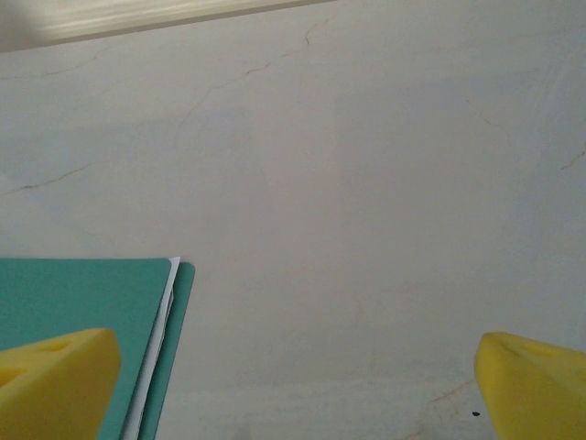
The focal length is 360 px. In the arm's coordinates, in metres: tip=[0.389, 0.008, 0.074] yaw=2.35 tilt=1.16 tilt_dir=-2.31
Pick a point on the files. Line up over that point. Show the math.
Files: pixel (156, 344)
Where the gripper would land: (314, 402)
Gap right in the picture ≈ -0.071 m
Gap up in the picture ≈ 0.025 m
Picture right, in the arm's axes = (cos(yaw), sin(yaw)) = (cos(2.35), sin(2.35)) = (-0.703, 0.711)
Picture up, in the arm's axes = (-sin(yaw), cos(yaw)) = (-0.711, -0.703)
Move = gap right * picture right + gap up * picture up = -0.071 * (-0.703, 0.711) + 0.025 * (-0.711, -0.703) = (0.032, -0.068) m
New position = tip + move = (0.389, 0.008) + (0.032, -0.068) = (0.421, -0.060) m
Length of the move = sqrt(0.032^2 + (-0.068)^2) = 0.075 m
Lined up before the move (within 0.02 m)? 0.075 >= 0.02, so no
